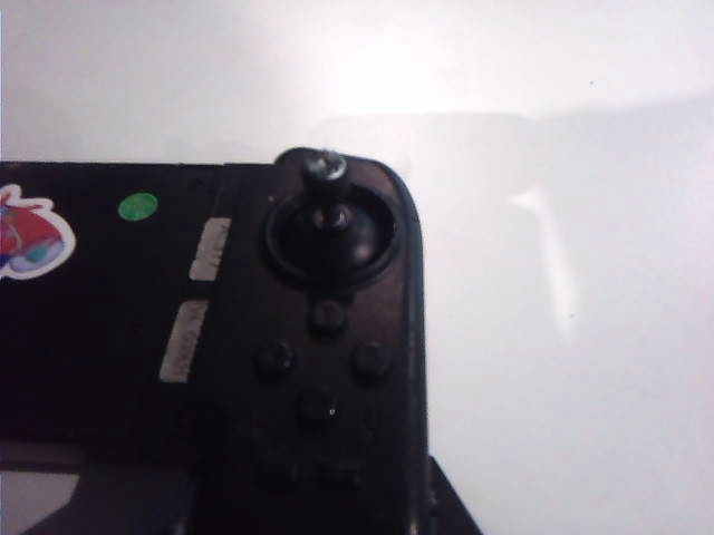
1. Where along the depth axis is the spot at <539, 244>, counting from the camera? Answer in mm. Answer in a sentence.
The spot at <539, 244> is at a depth of 156 mm.
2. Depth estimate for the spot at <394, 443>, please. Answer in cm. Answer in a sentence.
The camera sees the spot at <394, 443> at a depth of 8.4 cm.
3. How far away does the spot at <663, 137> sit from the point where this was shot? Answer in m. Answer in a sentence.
The camera sees the spot at <663, 137> at a depth of 0.177 m.
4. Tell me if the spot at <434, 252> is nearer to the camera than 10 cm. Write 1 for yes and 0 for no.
0
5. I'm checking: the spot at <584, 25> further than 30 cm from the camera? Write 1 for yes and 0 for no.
0
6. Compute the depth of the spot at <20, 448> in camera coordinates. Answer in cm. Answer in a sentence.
The range from the camera to the spot at <20, 448> is 10.1 cm.
